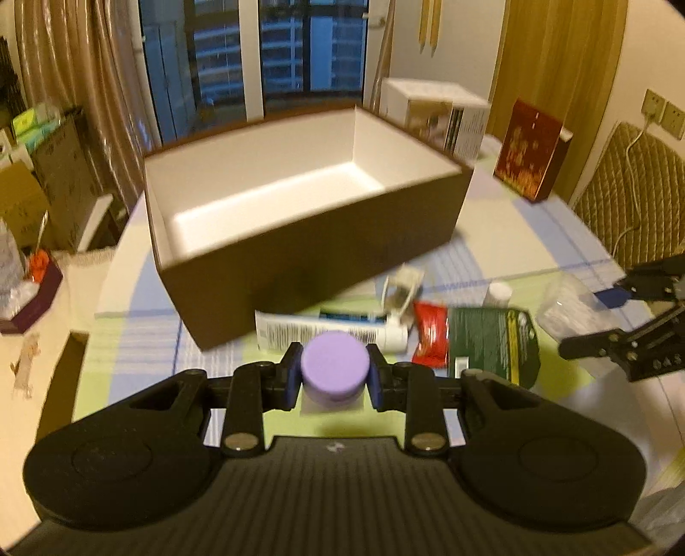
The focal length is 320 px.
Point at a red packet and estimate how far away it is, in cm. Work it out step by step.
Position in the image: (430, 338)
Edges: (417, 334), (448, 335)
Span in pixels = sqrt((448 - 417)**2 + (335 - 334)**2) = 31 px
True span ~ 3.0 cm
Depth = focal length * true span / span in pixels = 320 * 3.0 / 31 = 31.0 cm
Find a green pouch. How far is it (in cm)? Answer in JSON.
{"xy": [492, 346], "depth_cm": 28.0}
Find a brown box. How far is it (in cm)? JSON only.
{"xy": [300, 239], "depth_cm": 26.4}
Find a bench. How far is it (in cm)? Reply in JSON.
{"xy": [535, 239], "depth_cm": 43.6}
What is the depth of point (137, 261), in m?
0.373
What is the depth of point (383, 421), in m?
0.253
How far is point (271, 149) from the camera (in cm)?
45.1
